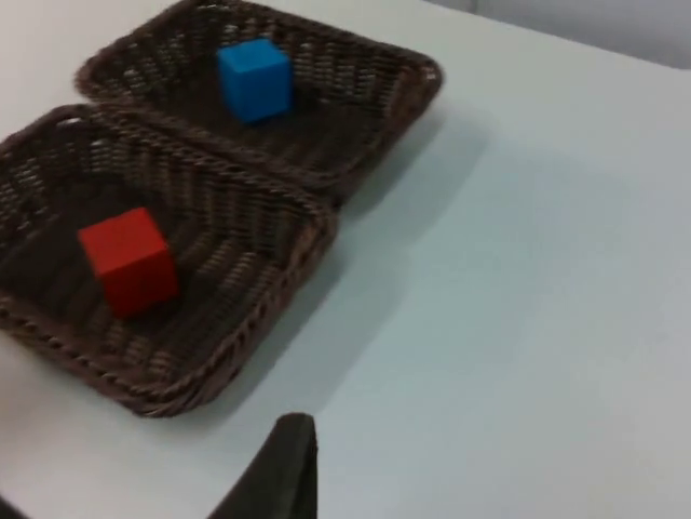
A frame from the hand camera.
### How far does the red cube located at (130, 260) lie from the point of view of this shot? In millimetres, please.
444

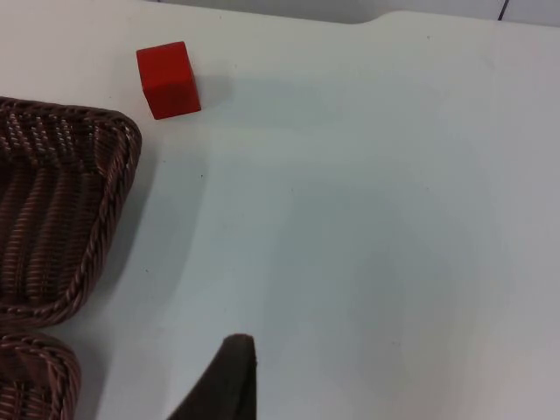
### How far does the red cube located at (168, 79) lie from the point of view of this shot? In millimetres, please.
508

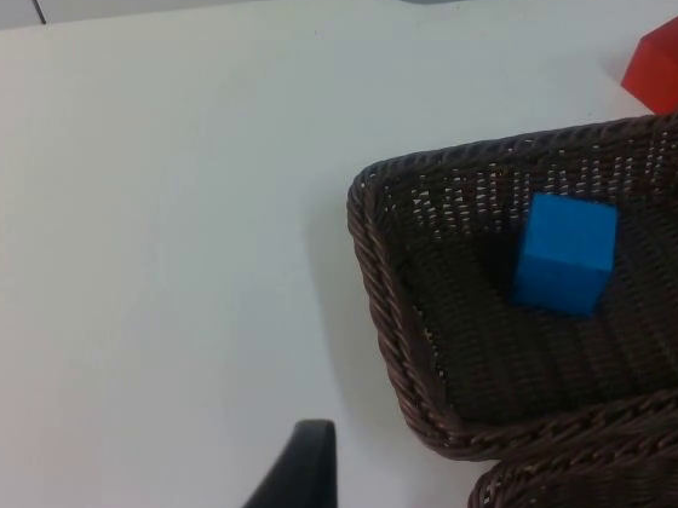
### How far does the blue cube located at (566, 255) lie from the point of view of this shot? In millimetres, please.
420

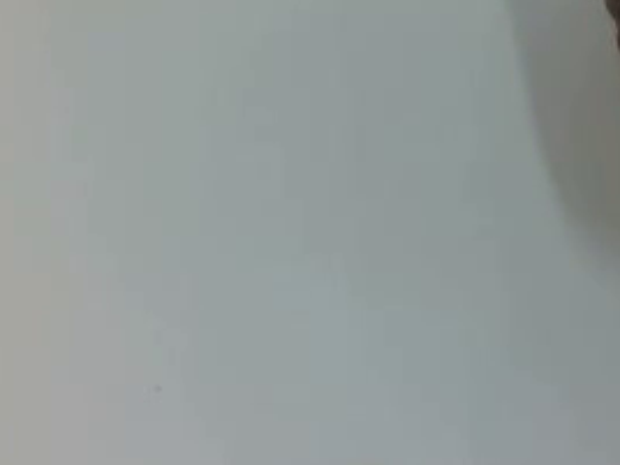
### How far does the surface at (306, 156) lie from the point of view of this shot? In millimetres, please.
528

